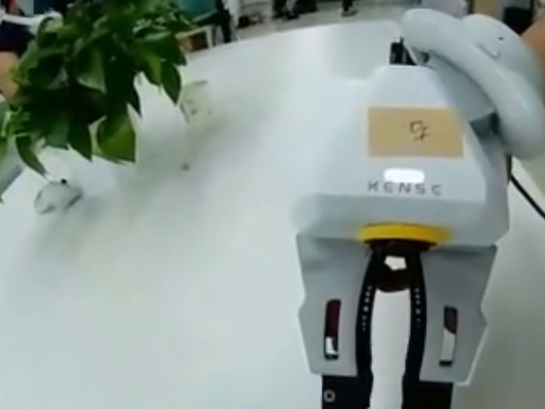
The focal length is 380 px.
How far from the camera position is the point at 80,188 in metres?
0.626

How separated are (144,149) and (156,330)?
0.472 meters

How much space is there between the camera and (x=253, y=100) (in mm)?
794

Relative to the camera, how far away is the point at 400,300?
0.286m

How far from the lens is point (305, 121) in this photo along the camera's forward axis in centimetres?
63.0

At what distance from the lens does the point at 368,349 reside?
0.153 meters

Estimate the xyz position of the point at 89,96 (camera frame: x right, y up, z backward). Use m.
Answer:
(-0.262, 0.153, -0.462)

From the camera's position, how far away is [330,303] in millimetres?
158

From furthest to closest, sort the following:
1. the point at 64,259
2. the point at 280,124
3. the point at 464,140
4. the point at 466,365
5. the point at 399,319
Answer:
the point at 280,124 > the point at 64,259 > the point at 399,319 > the point at 466,365 > the point at 464,140

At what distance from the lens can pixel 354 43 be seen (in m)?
1.119

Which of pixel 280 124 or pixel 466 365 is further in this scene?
pixel 280 124

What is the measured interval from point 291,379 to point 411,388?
0.134 m

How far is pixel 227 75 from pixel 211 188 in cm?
66.0

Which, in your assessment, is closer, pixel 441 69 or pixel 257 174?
pixel 441 69

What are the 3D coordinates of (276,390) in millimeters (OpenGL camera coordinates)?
(-3, -133, -251)

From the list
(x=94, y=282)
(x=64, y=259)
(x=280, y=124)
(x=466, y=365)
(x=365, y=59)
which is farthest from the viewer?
(x=365, y=59)

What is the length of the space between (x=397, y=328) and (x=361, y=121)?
216 mm

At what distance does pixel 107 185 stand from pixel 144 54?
0.257m

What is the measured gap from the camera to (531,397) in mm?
182

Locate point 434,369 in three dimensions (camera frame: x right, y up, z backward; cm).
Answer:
(6.7, -7.1, -13.8)

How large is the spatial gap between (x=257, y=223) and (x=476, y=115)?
34.0 centimetres

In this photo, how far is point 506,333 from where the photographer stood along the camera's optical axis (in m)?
0.229

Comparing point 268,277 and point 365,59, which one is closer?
point 268,277
